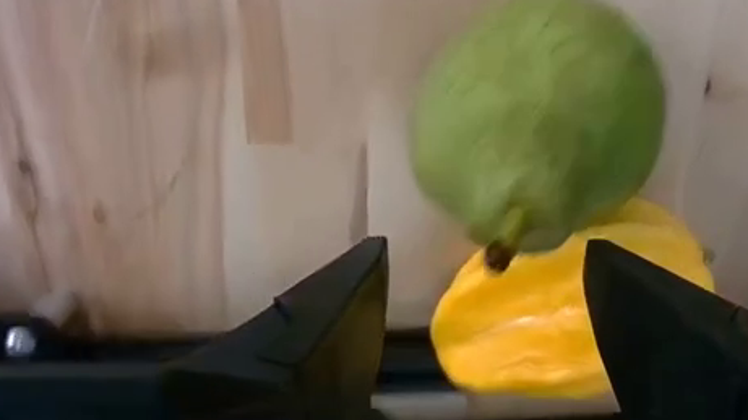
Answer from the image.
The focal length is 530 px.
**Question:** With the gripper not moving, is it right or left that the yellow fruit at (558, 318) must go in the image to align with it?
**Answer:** left

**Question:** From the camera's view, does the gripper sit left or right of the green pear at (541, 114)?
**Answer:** left

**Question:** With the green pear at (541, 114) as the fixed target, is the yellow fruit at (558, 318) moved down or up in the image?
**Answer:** up

